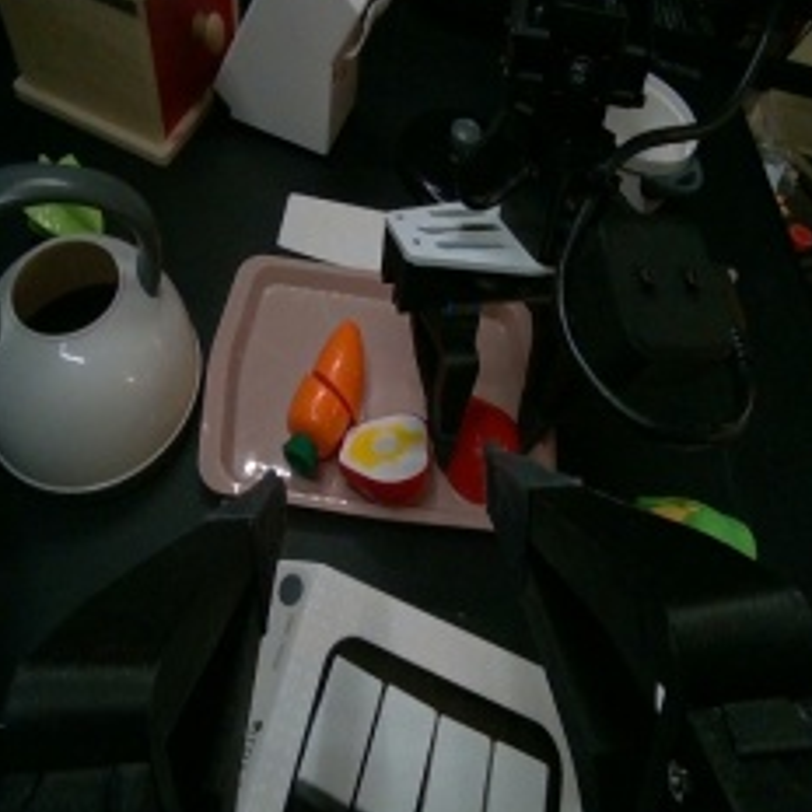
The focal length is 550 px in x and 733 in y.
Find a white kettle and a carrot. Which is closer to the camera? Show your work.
White kettle: pixel (75, 362), depth ≈ 26.8 cm
Carrot: pixel (334, 376), depth ≈ 31.8 cm
Compare the depths: 26.8 < 31.8
Closer: white kettle
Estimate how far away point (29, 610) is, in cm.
27.1
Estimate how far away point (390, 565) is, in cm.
30.3
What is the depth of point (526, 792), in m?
0.207
